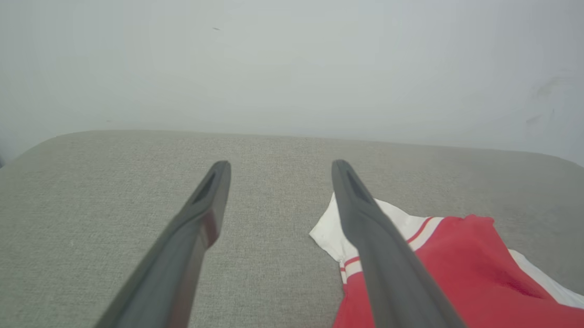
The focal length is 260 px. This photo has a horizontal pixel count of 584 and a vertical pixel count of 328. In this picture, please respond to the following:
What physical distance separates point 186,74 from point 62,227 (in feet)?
1.303

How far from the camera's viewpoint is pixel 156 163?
1.210 feet

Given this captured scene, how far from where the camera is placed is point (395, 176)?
39.3 cm

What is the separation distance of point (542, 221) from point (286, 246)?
1.151 ft

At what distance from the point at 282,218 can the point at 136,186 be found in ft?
0.622

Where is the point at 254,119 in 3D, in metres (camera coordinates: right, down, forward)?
(-0.094, -0.110, 0.626)

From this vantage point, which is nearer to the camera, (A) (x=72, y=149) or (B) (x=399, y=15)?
(A) (x=72, y=149)

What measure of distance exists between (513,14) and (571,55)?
224mm

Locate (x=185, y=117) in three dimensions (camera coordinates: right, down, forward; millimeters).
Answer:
(-258, -112, 610)

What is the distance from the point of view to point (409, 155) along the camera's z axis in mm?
457

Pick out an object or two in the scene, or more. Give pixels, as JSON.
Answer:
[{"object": "garment", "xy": [459, 288]}]

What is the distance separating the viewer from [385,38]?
1.797ft

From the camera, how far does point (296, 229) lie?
0.944ft

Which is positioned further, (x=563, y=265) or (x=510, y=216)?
(x=510, y=216)

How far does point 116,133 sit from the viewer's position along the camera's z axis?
44.9 centimetres

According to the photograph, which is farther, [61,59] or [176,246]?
[61,59]

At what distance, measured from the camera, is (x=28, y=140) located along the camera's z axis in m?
0.616

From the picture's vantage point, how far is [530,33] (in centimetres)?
56.3
